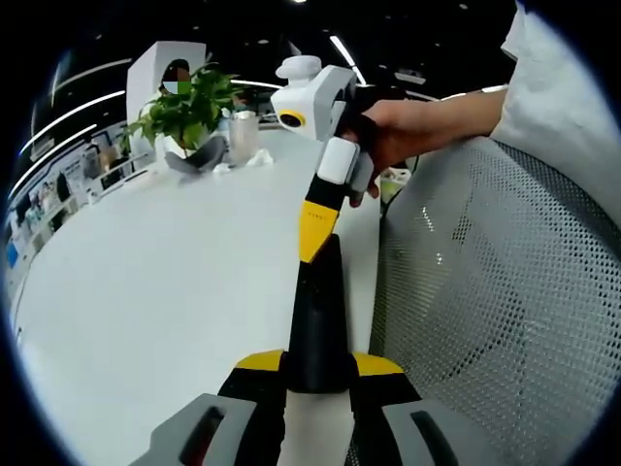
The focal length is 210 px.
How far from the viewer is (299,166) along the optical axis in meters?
0.457

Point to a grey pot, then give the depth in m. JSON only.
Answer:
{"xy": [202, 155], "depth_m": 0.463}

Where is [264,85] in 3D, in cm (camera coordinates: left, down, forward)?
(148.7, -430.5, 397.1)

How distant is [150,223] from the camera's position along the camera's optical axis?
0.253m

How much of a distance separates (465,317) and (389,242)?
142mm

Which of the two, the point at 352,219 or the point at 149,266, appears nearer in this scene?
the point at 149,266

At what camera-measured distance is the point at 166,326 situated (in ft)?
0.419

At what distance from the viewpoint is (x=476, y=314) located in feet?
0.312

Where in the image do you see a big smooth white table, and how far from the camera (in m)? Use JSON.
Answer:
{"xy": [155, 272], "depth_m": 0.174}

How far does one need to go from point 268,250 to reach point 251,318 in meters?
0.083

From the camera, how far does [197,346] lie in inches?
4.76

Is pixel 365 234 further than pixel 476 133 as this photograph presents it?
Yes

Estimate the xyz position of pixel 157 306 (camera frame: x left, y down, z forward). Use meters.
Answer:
(0.152, 0.053, 0.141)

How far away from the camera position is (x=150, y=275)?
17.0 centimetres

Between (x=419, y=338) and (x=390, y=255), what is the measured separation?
107 millimetres

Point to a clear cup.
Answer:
(243,134)

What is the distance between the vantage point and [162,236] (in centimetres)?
22.7

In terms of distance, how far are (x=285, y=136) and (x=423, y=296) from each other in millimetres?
999

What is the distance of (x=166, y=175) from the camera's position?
479mm

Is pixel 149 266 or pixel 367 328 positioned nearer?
pixel 367 328

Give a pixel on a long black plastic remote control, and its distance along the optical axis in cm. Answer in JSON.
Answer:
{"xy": [317, 320], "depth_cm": 12.5}
